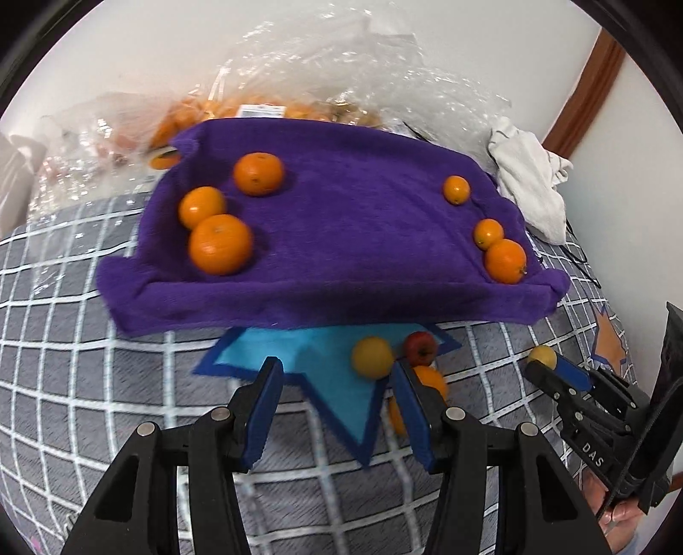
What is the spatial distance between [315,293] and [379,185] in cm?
16.5

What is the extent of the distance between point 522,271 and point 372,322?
150 mm

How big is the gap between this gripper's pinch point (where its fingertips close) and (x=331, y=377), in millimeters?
22

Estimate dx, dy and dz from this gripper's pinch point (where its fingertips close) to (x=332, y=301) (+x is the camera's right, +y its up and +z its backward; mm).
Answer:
(-2, 32, -8)

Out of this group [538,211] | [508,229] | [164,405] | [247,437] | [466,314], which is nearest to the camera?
[247,437]

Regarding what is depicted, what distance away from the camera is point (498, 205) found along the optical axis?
240 millimetres

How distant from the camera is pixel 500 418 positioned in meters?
0.152

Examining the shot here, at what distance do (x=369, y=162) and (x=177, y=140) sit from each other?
200 millimetres

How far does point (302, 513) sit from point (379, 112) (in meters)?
0.388

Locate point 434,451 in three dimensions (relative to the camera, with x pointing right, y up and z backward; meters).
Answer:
(0.029, -0.046, -0.065)

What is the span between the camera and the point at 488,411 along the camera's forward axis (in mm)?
154

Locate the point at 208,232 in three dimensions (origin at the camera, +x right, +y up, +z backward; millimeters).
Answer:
(-77, 38, -140)

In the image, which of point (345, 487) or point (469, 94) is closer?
point (345, 487)

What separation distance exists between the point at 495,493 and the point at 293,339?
181 millimetres

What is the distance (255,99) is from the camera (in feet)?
0.791

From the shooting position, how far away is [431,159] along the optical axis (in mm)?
270

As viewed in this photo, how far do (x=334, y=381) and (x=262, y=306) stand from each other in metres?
0.059

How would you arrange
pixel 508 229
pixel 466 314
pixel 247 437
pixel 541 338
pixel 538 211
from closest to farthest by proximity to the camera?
pixel 247 437, pixel 466 314, pixel 541 338, pixel 508 229, pixel 538 211

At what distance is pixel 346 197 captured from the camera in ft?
0.727

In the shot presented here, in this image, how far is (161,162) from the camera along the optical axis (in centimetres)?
20.8

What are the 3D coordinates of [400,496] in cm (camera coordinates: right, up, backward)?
(3.6, -11.4, -11.4)

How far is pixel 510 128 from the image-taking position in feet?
1.190

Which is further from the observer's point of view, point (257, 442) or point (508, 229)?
point (508, 229)

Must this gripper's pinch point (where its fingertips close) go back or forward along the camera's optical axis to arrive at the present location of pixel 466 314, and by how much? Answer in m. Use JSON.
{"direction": "forward", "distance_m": 0.047}

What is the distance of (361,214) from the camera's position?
0.702ft

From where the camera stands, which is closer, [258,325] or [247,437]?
[247,437]

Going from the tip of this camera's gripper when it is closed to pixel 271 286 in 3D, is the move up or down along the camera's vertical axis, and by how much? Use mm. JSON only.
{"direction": "up", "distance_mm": 39}
